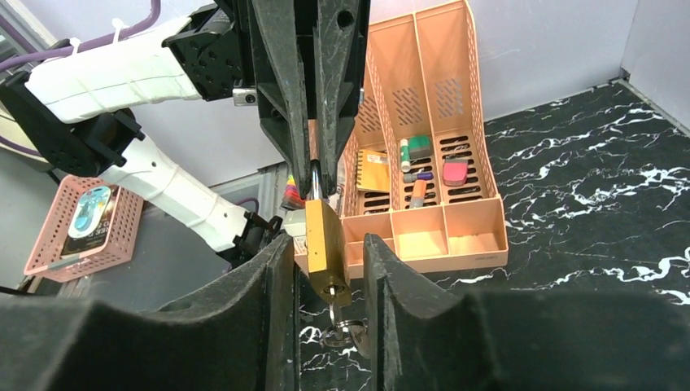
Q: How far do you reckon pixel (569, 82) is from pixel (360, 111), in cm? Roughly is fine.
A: 46
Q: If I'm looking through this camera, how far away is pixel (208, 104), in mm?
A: 727
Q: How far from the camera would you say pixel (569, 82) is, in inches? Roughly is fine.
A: 30
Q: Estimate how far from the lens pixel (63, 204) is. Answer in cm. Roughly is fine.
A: 87
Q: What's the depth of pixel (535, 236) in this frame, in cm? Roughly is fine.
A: 55
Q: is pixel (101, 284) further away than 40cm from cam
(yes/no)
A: Yes.
